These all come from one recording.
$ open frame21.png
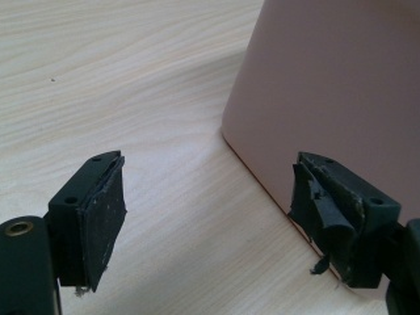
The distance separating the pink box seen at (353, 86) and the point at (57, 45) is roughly 223 millimetres.
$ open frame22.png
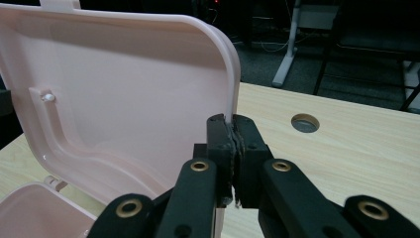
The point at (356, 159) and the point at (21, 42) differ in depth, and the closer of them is the point at (21, 42).
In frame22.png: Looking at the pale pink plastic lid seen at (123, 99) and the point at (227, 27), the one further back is the point at (227, 27).
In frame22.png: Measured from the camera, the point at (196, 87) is 139 millimetres away.
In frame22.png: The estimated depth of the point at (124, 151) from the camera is 204 millimetres.
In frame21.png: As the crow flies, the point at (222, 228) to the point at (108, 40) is 189 millimetres.
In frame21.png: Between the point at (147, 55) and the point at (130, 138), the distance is 93 millimetres.
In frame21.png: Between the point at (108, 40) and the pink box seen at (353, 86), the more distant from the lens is the point at (108, 40).
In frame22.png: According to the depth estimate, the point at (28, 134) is 214 millimetres from the camera.
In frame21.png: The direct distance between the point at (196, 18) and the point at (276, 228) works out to 229 millimetres.
